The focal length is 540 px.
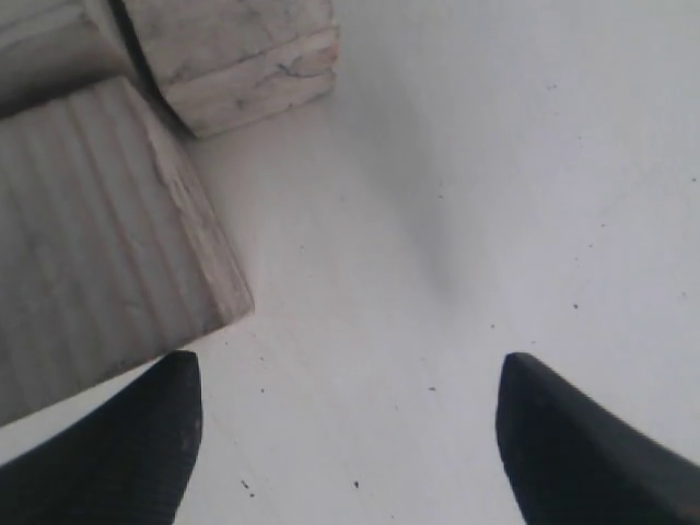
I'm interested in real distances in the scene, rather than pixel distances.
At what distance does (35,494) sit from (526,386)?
81 millimetres

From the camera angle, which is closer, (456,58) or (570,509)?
(570,509)

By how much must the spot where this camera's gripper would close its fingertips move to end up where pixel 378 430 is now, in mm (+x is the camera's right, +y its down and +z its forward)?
(9, 18, 23)

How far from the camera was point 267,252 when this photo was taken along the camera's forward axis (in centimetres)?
14.4

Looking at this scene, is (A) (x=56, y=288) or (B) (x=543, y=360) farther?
(B) (x=543, y=360)

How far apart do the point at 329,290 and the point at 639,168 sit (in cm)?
9.3

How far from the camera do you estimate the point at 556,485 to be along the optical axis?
9.2cm

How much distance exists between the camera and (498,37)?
15.3 cm

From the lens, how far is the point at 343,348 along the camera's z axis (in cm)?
14.4

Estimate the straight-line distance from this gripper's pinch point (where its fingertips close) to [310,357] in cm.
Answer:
2.5

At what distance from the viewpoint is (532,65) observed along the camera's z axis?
0.15 meters

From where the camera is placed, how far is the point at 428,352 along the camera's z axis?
0.14m

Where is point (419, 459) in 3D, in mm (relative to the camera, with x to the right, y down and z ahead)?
(19, 58, 144)

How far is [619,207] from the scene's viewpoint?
0.496 feet

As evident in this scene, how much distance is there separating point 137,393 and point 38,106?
0.05m

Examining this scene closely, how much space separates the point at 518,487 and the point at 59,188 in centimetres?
10.3

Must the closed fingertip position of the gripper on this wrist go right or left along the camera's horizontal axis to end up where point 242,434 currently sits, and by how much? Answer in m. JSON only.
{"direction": "left", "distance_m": 0.027}

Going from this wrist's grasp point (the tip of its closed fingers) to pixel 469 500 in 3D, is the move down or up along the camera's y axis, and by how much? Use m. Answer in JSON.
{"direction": "down", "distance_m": 0.037}

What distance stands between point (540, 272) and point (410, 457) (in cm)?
6.1

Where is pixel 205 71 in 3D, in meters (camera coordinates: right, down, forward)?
(-0.028, -0.033, 0.105)

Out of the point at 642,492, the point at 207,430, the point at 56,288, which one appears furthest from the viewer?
the point at 207,430

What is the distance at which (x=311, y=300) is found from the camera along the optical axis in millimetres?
144

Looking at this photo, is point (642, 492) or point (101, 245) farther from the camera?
point (101, 245)

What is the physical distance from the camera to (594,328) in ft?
0.49

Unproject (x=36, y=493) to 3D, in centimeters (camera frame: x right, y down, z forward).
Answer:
(-3.8, 3.1, 6.6)

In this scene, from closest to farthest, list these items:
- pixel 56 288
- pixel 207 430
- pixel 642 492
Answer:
pixel 642 492 → pixel 56 288 → pixel 207 430

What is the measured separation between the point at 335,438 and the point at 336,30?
10.0cm
